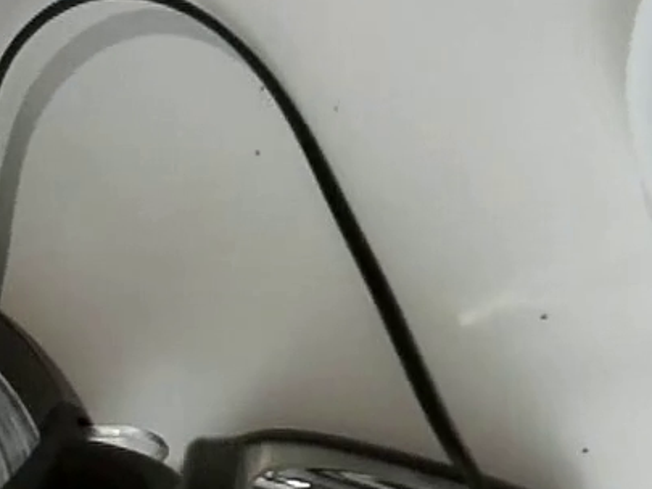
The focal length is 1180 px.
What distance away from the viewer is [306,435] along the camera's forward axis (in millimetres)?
474

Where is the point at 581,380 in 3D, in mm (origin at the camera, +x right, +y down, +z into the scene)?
(101, 54, 462)

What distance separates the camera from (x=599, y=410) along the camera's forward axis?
0.47 metres

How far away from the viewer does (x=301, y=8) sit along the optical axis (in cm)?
43.1

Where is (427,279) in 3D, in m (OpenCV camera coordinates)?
(0.039, 0.014, 0.457)

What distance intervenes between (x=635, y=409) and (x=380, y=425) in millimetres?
102

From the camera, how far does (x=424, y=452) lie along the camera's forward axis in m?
0.48

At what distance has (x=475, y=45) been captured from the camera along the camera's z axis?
1.404ft

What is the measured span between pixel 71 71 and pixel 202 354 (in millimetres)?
121

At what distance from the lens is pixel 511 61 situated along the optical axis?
1.407ft

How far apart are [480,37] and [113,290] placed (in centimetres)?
17.3

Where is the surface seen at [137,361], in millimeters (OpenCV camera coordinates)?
(-77, 48, 482)

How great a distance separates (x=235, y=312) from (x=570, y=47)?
0.534 feet

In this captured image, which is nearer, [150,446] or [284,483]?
[284,483]

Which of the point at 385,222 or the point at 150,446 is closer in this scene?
the point at 385,222

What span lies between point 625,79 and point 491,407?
13.8 centimetres

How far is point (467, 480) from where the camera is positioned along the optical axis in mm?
463

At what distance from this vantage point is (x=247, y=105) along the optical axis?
444mm

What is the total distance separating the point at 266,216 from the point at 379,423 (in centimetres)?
9.7

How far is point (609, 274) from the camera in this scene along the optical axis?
44.8 centimetres
